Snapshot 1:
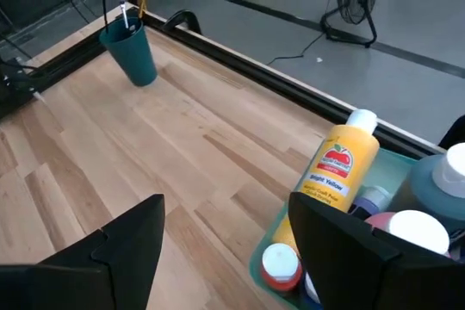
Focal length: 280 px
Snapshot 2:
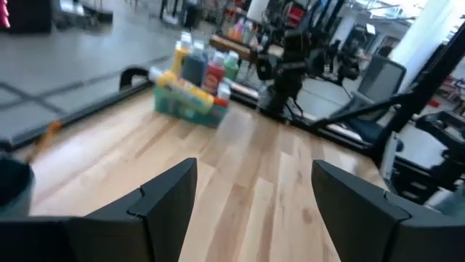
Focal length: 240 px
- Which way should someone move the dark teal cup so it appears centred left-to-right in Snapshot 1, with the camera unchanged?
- Right
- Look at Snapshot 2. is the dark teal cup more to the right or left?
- Left
